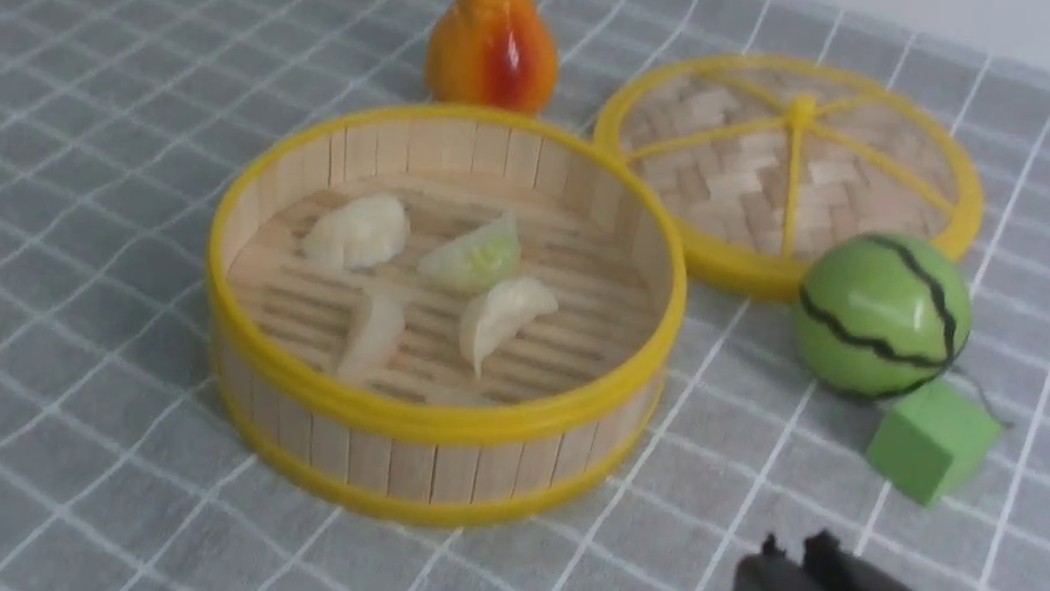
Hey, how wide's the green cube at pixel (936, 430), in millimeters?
approx. 48 mm
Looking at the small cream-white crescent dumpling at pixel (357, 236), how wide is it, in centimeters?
approx. 3.3 cm
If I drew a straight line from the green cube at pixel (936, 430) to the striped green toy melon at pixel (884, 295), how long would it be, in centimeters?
approx. 6.2 cm
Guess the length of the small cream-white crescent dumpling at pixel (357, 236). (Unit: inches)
approx. 2.1 in
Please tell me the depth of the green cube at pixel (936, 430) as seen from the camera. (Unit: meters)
approx. 0.462 m
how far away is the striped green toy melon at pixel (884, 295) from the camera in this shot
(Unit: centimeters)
approx. 47.2 cm
